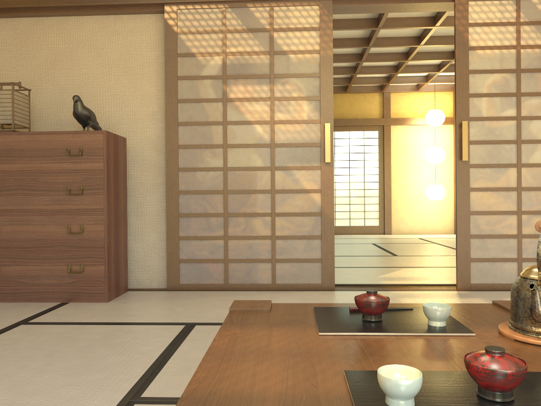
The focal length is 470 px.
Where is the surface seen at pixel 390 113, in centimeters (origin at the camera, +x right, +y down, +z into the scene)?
(244, -182, 952)

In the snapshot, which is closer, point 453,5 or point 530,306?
point 530,306

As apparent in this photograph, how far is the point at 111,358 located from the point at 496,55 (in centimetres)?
339

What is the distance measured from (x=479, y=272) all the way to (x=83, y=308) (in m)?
2.88

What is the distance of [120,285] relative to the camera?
347 cm

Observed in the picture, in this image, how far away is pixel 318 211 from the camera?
12.0 ft

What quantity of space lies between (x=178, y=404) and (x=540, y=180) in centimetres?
358

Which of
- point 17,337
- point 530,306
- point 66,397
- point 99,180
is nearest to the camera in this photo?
point 530,306

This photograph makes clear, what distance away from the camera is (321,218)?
12.0 feet

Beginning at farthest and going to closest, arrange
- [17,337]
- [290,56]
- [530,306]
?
[290,56], [17,337], [530,306]

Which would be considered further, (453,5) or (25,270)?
(453,5)

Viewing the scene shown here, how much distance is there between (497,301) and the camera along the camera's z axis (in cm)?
156

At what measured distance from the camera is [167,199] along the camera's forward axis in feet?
12.1

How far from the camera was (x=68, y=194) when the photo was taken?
10.6 ft

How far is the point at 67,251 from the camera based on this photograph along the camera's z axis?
325cm

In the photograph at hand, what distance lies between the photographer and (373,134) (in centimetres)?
960

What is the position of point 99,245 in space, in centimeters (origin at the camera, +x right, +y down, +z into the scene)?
(-118, 29, 324)

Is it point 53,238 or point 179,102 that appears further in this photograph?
point 179,102

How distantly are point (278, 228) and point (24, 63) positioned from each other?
98.1 inches

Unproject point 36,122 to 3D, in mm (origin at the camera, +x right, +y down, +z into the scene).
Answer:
(-1924, -659, 3856)

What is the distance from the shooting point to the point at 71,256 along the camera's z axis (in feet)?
10.7

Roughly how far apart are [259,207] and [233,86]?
0.97m

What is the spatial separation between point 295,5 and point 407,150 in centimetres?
648
